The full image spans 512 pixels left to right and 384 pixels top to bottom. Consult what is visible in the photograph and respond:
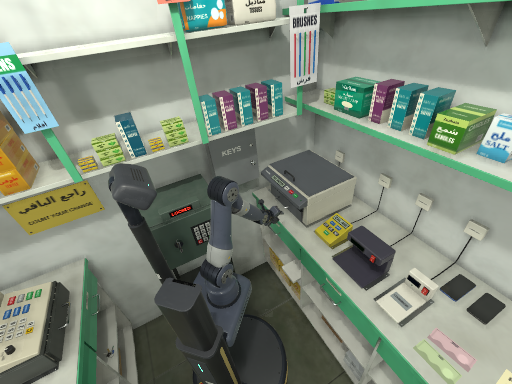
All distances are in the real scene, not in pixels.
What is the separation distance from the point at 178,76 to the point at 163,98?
133mm

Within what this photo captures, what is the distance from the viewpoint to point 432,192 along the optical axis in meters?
1.185

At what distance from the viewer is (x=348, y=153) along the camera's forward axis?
62.80 inches

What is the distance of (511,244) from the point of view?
972mm

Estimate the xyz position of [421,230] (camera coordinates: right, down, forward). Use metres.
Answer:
(0.888, 0.207, 1.314)

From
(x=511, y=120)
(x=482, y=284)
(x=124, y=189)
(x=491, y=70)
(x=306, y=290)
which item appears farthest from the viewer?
(x=306, y=290)

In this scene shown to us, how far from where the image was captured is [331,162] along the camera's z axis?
1646 mm

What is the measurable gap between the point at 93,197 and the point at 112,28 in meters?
0.818

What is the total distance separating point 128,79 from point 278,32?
0.825m

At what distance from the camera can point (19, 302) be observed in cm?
109.4

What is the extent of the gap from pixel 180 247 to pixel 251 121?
0.745m

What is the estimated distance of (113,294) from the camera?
170.8cm

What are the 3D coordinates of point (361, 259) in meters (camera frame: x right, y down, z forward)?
(0.541, 0.346, 1.256)

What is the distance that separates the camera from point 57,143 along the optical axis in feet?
2.928

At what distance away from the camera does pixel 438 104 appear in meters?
0.878

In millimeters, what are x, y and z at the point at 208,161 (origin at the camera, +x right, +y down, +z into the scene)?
(-298, -192, 1538)

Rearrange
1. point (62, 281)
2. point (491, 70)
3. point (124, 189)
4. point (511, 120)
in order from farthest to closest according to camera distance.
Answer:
1. point (62, 281)
2. point (491, 70)
3. point (511, 120)
4. point (124, 189)

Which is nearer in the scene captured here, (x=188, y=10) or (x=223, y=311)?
(x=188, y=10)

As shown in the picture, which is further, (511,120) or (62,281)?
(62,281)

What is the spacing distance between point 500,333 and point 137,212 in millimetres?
1409

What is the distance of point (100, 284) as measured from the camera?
1.617 meters

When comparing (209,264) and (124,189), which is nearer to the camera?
(124,189)

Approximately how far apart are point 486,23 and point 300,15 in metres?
0.642
